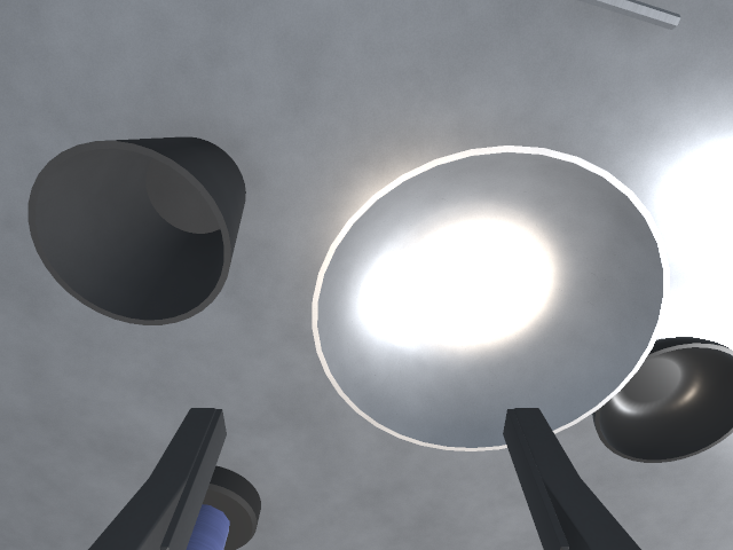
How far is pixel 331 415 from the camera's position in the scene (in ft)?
1.153

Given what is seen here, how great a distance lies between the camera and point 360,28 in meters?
0.236

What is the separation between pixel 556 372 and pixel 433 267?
0.347ft

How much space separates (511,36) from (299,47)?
0.358 feet

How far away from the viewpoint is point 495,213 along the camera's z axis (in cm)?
27.4

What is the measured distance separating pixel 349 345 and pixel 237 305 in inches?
3.24

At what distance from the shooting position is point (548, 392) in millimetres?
299

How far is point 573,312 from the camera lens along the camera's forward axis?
29.3 cm

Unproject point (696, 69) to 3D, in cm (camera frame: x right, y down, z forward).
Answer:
(17.4, -10.8, 24.4)

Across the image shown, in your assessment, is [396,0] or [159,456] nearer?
[396,0]

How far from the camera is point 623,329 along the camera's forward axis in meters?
0.272

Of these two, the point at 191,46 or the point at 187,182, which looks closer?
the point at 191,46

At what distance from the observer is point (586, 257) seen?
0.274 m

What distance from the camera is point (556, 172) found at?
0.769 feet

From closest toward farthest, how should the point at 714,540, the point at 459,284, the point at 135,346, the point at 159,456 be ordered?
1. the point at 459,284
2. the point at 135,346
3. the point at 159,456
4. the point at 714,540

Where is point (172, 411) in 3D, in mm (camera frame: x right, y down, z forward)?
(-147, 104, 350)

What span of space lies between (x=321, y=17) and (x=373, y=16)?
2.7 centimetres

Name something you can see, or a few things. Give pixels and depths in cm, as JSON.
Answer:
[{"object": "cup", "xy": [139, 225], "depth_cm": 25.9}, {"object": "bowl", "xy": [489, 296], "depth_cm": 30.1}]
